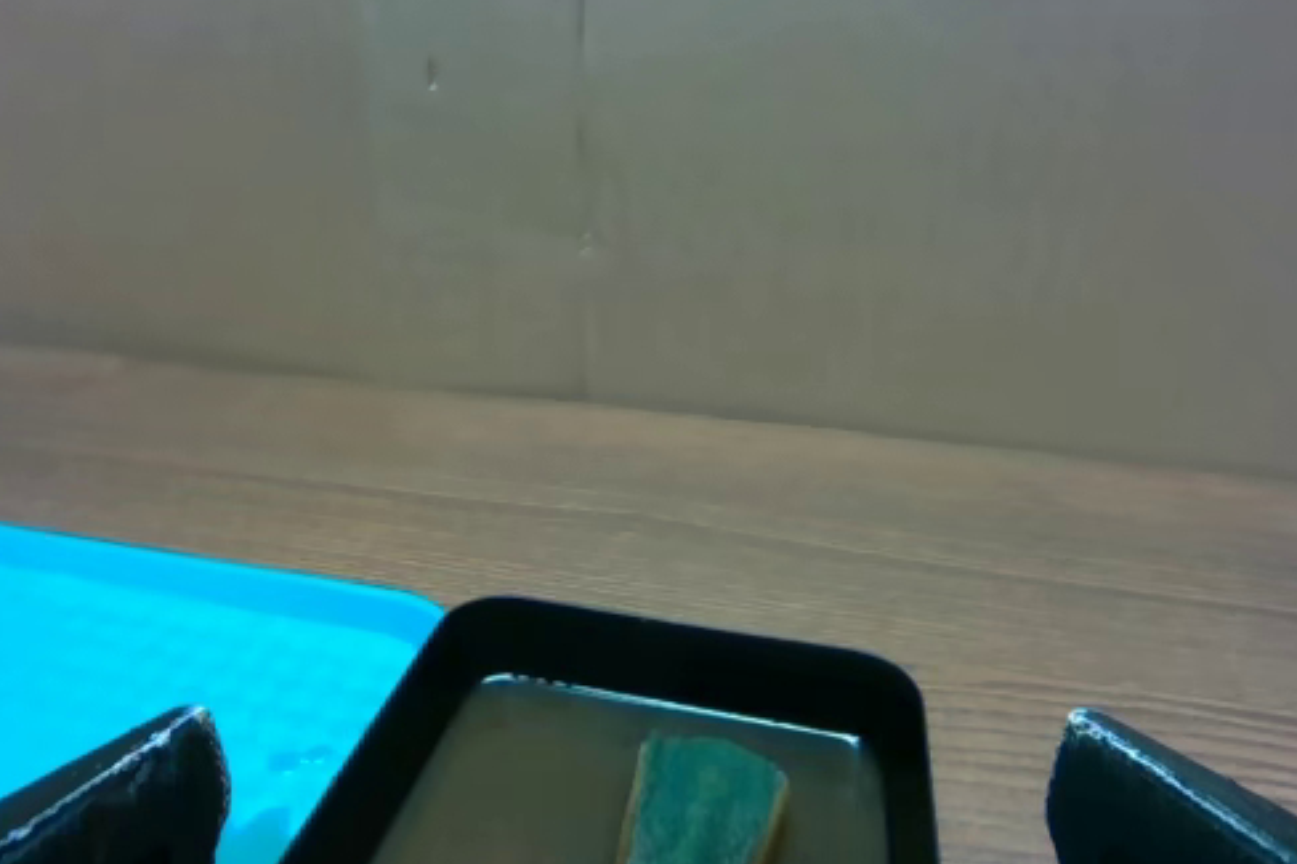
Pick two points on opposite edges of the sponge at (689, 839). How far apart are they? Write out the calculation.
Physical span ~ 4.6 cm
Endpoints: (625, 820), (763, 861)
Apparent span = sqrt((763 - 625)**2 + (861 - 820)**2) = 144 px
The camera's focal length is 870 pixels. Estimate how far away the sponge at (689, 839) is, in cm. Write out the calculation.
Depth = focal length * physical span / apparent span = 870 * 4.6 / 144 = 27.8 cm
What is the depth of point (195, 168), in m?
0.640
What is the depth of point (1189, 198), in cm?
52.7
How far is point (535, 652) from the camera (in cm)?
36.5
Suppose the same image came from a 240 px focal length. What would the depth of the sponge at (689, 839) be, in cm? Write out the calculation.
Depth = focal length * physical span / apparent span = 240 * 4.6 / 144 = 7.7 cm
